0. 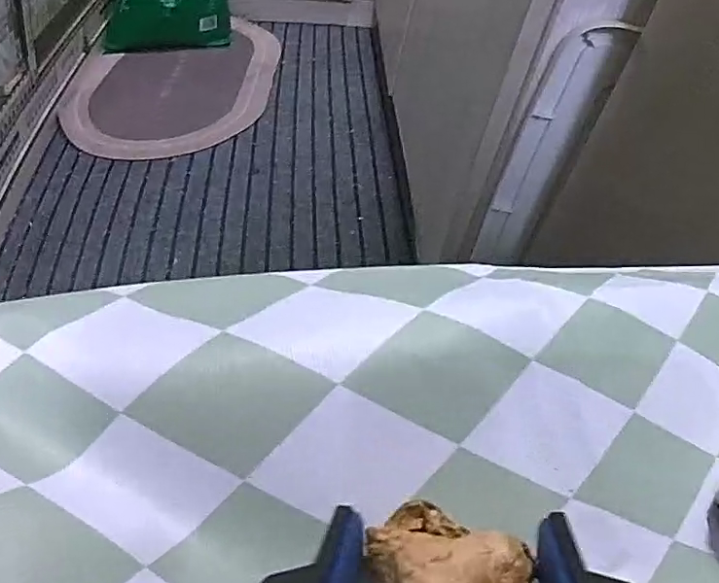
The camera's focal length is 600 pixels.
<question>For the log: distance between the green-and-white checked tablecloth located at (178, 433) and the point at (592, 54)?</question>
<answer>44.5 centimeters.</answer>
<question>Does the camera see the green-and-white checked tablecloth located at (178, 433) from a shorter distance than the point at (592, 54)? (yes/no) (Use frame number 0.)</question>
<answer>Yes.</answer>
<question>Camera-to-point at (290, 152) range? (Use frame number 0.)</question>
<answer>93.8 centimeters.</answer>
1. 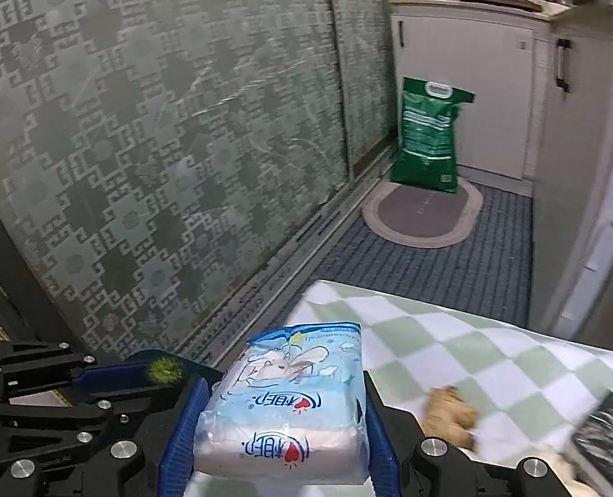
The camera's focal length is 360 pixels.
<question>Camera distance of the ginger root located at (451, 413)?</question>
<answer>16.9 centimeters.</answer>
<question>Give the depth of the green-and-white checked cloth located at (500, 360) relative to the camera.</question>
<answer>20.0 centimeters.</answer>
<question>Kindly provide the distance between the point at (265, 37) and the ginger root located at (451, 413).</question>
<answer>71.5 centimeters.</answer>
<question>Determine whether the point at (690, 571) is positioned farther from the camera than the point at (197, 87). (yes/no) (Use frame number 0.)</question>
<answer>No.</answer>
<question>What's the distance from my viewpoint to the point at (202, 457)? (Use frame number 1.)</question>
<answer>8.8 centimeters.</answer>
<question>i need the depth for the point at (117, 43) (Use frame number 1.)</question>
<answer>38.2 centimeters.</answer>
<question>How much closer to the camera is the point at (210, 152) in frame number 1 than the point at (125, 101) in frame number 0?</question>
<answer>39.2 centimeters.</answer>
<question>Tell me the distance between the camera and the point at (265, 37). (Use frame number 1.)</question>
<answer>63.4 centimeters.</answer>
